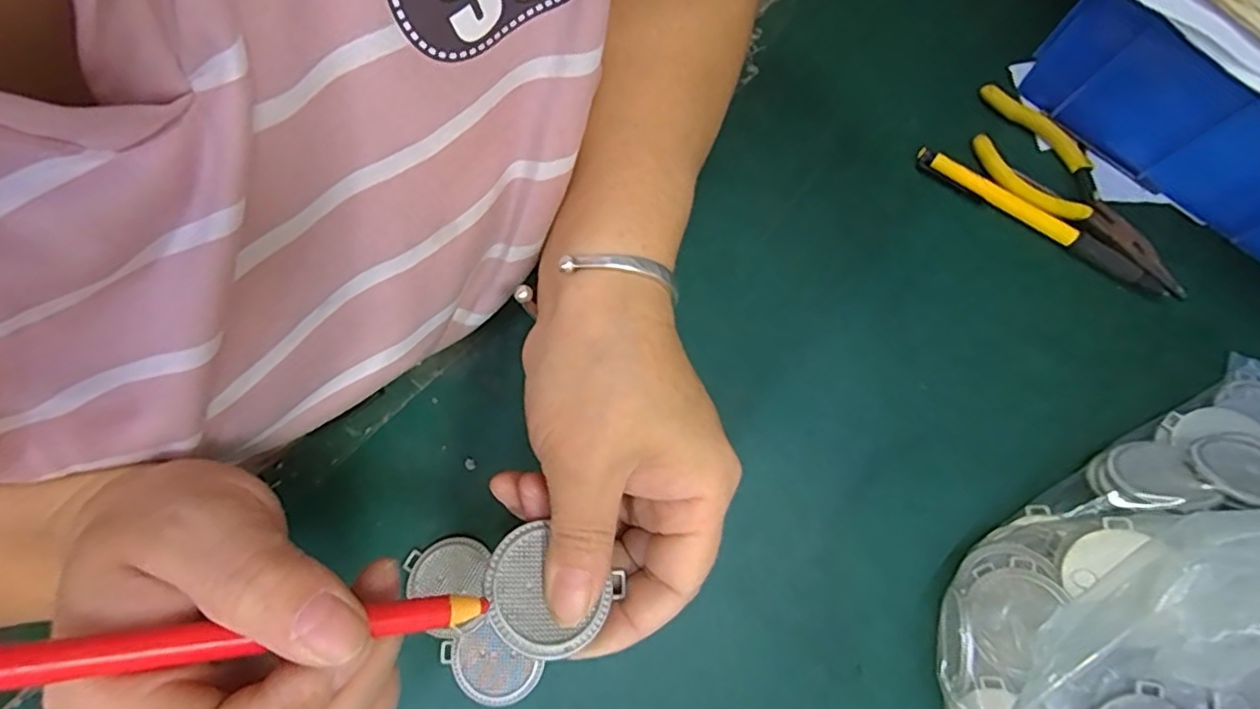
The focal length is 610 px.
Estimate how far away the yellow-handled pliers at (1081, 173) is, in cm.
32.2
